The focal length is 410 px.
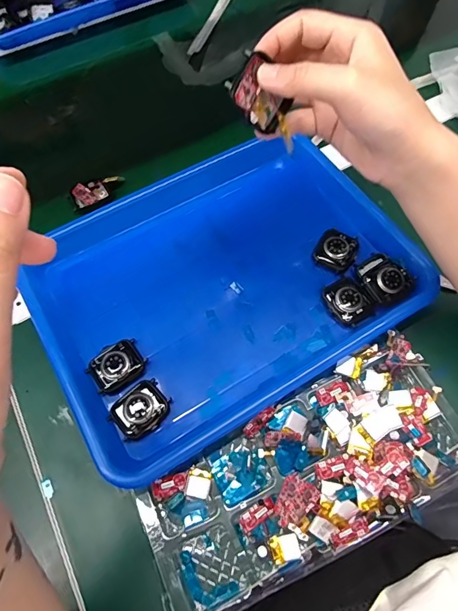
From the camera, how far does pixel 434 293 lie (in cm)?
35.4

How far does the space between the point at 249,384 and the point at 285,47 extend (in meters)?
0.248

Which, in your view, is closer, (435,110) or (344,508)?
(344,508)

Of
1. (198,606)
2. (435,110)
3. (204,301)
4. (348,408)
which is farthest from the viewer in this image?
(435,110)

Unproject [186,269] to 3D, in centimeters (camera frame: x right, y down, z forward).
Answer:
(-4.1, -3.5, 39.8)

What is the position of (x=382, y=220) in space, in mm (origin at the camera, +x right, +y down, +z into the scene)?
(143, -80, 381)

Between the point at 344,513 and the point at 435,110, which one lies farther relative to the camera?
the point at 435,110

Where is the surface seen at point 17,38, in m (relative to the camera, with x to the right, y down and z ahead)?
(-0.306, -0.386, 0.589)

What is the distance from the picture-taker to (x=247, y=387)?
1.137 ft

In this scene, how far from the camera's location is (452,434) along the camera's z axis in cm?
33.2

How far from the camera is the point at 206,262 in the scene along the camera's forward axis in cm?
39.8

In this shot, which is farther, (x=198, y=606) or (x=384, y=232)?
(x=384, y=232)

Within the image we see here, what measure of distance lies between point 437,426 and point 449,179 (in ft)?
0.662

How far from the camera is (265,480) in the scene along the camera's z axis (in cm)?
32.7

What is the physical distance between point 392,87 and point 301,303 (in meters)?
0.189

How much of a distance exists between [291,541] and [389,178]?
27.1 centimetres

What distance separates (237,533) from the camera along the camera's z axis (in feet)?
1.012

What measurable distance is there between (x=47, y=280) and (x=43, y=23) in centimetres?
45.7

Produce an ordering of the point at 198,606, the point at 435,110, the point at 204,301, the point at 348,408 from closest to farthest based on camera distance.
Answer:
the point at 198,606 → the point at 348,408 → the point at 204,301 → the point at 435,110

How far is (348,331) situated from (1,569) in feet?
0.956

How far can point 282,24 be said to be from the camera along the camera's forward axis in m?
0.253

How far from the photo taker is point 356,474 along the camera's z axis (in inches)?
12.16

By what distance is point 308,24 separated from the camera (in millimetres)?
253
